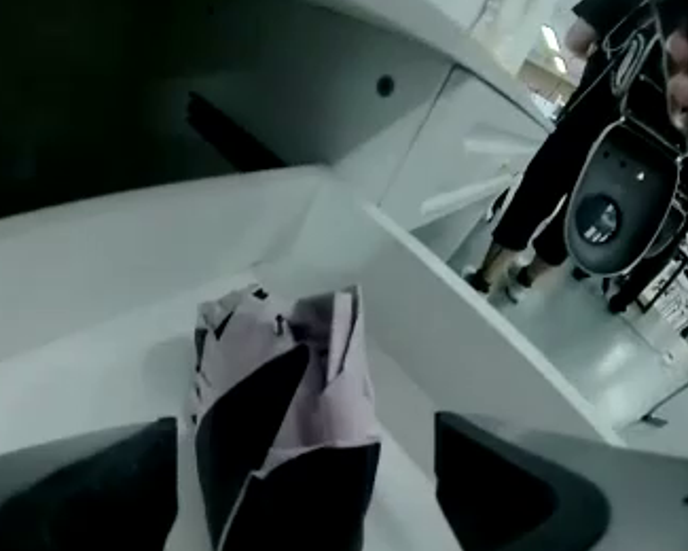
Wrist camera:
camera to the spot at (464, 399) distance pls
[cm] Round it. 20
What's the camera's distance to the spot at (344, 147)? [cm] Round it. 24
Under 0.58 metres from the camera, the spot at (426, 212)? Yes.
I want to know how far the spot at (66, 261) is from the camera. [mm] 117
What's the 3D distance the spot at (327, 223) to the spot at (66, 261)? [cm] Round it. 17
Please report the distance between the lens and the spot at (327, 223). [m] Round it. 0.24
